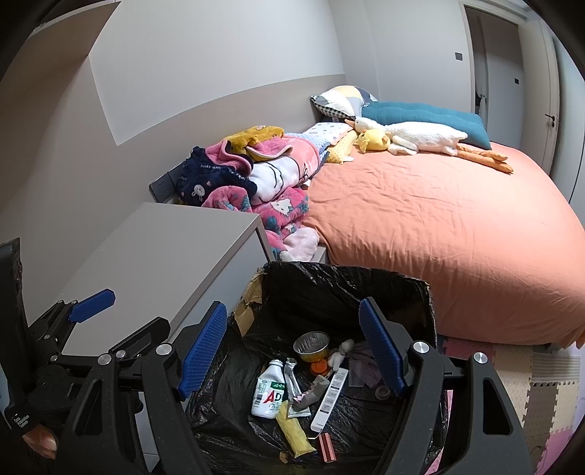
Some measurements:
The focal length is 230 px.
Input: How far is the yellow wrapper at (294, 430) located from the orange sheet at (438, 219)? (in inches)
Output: ~31.5 in.
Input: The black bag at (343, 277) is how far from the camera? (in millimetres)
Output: ~389 mm.
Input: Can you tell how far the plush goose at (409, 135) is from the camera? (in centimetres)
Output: ~111.8 cm.
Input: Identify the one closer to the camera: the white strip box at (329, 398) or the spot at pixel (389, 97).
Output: The white strip box at (329, 398).
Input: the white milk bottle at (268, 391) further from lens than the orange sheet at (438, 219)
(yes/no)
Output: No.
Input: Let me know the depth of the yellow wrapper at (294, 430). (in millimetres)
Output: ~333 mm.
